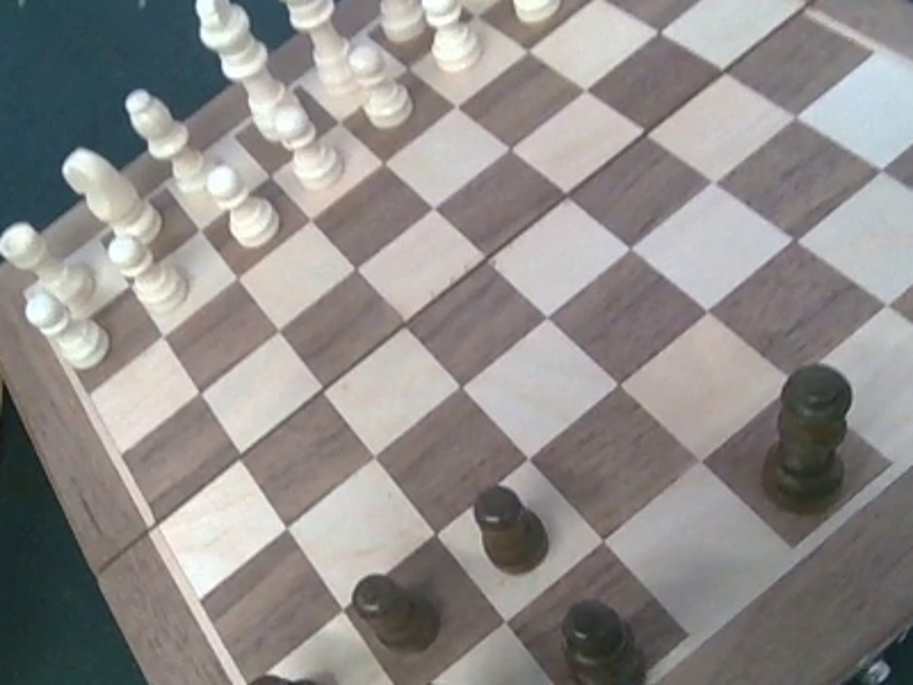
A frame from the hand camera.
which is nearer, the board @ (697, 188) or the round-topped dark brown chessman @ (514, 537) the round-topped dark brown chessman
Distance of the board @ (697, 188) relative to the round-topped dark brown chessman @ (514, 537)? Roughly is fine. 12cm
